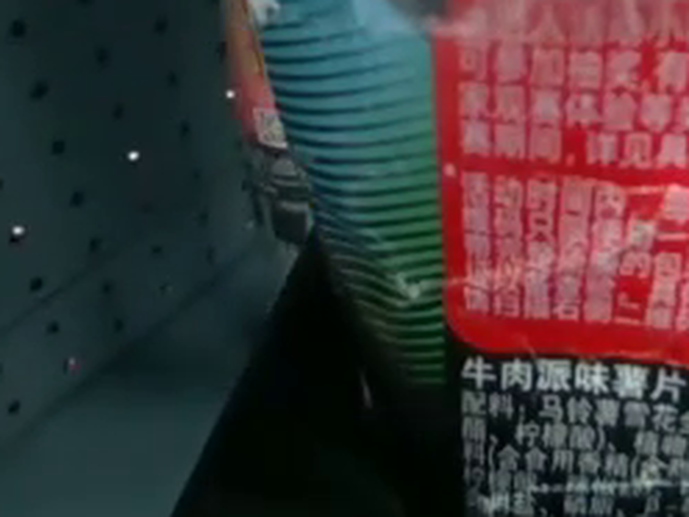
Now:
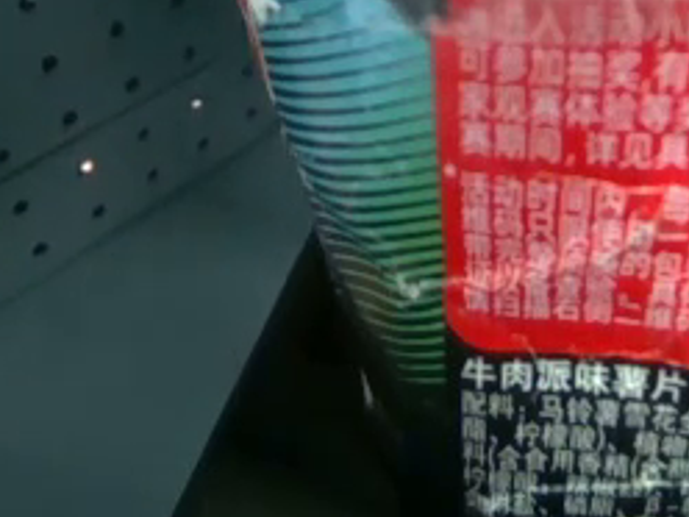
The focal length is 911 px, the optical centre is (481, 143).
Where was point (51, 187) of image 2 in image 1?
[23, 346]
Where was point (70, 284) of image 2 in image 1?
[44, 443]
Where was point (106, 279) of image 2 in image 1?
[78, 434]
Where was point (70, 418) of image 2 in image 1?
out of view
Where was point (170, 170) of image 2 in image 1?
[133, 322]
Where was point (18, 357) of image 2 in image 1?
out of view
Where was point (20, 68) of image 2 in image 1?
out of view
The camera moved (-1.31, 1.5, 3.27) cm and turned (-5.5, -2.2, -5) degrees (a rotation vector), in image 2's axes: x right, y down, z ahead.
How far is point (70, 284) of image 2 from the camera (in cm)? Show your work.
In image 1: (44, 443)
Lens distortion: small
With the camera's turn undone = (44, 443) rotated by (5.5, 2.2, 5) degrees = (77, 309)
Disparity in y = 309 − 284 = 25 px
Pixels from centre = 309 − 143 = 166 px
Depth = (focal length × move down − pixels from centre × move ahead) ÷ disparity = (911 × 1.5 − 166 × 3.27) ÷ 25 = (1366.5 − 542.82) ÷ 25 = 823.68 ÷ 25 = 32.9 cm
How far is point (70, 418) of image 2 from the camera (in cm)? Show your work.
In image 1: out of view, so can't triangulate
Depth ≈ 28.9 cm
